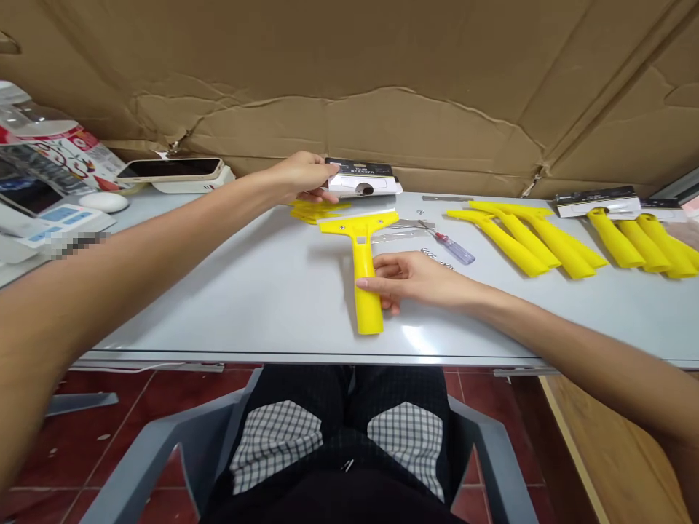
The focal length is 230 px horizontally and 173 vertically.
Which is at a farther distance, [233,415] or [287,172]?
[233,415]

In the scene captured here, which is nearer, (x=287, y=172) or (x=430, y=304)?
(x=430, y=304)

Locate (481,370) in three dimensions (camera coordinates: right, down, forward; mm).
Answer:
(566, 614, 946)

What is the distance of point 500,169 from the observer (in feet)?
1.287

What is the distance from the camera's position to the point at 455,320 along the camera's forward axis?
26.7cm

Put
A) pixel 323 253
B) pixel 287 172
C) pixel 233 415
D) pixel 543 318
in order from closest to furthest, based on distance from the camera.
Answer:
pixel 543 318 < pixel 287 172 < pixel 323 253 < pixel 233 415

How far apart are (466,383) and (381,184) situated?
1084mm

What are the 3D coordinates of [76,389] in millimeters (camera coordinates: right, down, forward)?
(-951, 598, 952)

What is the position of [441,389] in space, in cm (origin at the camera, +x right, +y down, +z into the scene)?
(19.2, 34.8, 46.7)

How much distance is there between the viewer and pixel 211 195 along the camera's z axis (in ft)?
0.795

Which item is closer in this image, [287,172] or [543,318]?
[543,318]

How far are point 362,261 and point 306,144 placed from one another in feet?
1.028

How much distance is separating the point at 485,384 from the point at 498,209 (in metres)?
1.015

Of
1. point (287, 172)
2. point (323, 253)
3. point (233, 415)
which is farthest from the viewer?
point (233, 415)

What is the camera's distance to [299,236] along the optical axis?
0.365 meters

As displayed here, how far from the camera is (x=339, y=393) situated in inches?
20.19

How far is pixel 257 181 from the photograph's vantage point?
0.854 ft

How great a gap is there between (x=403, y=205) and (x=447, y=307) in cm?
27.5

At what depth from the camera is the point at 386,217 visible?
28.5 cm

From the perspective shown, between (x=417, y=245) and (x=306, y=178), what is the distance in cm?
19.4

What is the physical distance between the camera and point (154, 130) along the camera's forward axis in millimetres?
418

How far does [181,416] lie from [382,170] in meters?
0.645

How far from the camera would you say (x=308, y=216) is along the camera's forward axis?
0.390 metres
